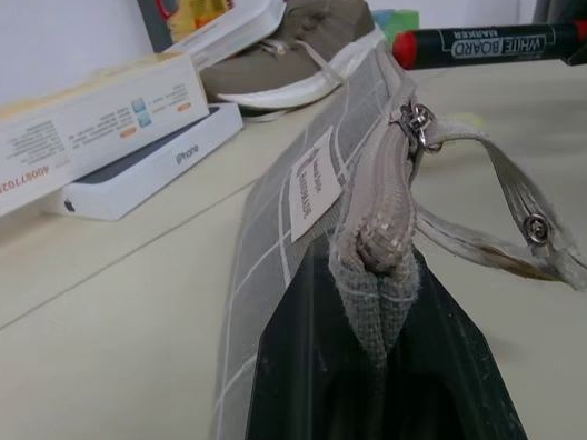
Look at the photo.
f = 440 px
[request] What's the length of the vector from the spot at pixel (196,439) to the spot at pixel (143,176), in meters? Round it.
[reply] 0.24 meters
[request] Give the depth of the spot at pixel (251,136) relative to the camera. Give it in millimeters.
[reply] 431 millimeters
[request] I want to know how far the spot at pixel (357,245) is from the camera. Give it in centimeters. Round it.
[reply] 6 centimeters
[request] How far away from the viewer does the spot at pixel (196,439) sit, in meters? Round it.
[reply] 0.15 meters
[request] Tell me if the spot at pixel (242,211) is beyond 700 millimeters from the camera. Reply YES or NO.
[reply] NO
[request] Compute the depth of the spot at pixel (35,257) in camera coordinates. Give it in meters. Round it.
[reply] 0.31 meters
